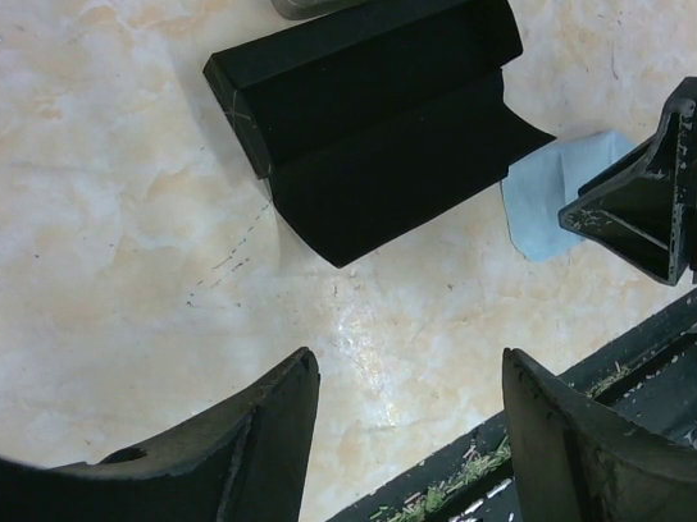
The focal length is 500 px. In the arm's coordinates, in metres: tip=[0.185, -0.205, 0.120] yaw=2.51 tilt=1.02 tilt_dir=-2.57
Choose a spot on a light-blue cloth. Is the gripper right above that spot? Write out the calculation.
Light-blue cloth: at (542, 184)
Where the gripper would land: (302, 347)
Error right in the image ≈ 0.158 m
Error up in the image ≈ 0.099 m
Image right, in the arm's axes = (cos(yaw), sin(yaw)) = (cos(2.51), sin(2.51)) = (-0.807, 0.590)
Image up, in the arm's axes = (-sin(yaw), cos(yaw)) = (-0.590, -0.807)
Move = error right * image right + error up * image up = 0.158 * (-0.807, 0.590) + 0.099 * (-0.590, -0.807) = (-0.186, 0.013) m
Goal = tip + move = (0.185, -0.205) + (-0.186, 0.013) = (-0.001, -0.192) m
Distance to move = sqrt((-0.186)^2 + 0.013^2) = 0.186 m
Lined up (within 0.02 m)? 0.186 >= 0.02, so no
